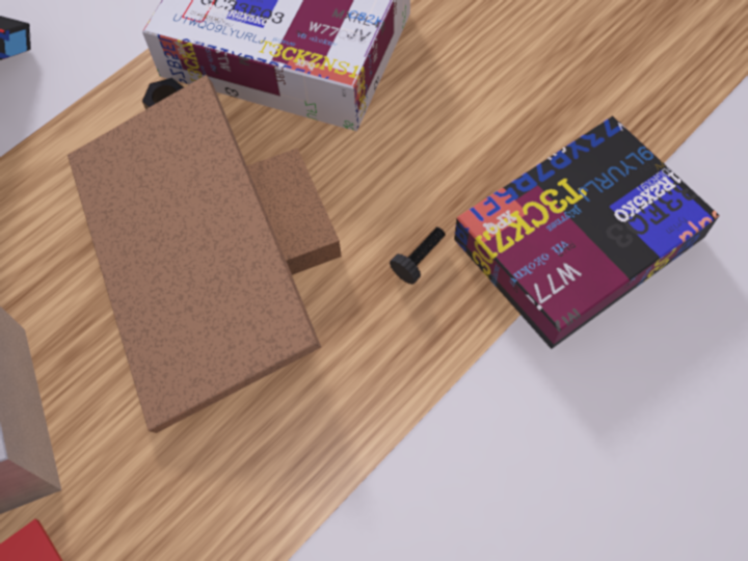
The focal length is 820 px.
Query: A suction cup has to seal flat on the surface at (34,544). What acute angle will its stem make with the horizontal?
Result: 90 deg
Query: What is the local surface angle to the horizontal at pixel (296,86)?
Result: 90 deg
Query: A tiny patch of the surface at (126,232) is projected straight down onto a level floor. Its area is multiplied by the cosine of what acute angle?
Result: 16 deg
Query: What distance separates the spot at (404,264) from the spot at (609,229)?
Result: 8.7 cm
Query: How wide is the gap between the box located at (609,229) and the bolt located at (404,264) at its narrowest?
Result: 0.4 cm
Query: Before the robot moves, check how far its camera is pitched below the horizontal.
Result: 64 deg
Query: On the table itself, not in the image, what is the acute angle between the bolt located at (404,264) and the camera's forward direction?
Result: 44 deg
